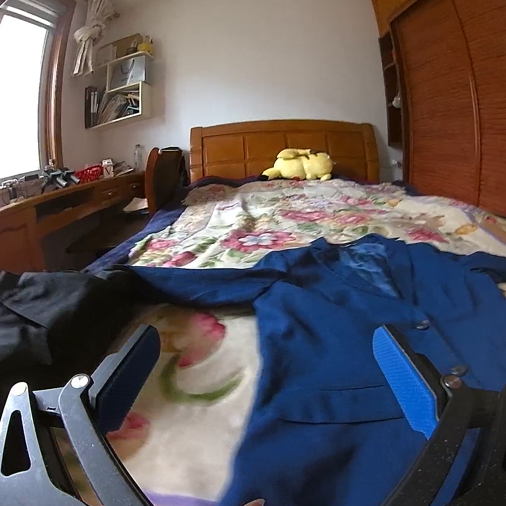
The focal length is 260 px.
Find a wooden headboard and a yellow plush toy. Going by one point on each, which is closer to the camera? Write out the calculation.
Wooden headboard: at (229, 150), depth ~ 176.4 cm
Yellow plush toy: at (293, 164), depth ~ 157.4 cm
Compare the depths: 157.4 < 176.4
Answer: yellow plush toy
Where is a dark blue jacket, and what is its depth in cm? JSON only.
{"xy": [328, 442], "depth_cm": 17.2}
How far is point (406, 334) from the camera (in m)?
0.297
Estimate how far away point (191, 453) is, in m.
0.172
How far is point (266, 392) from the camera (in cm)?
23.3
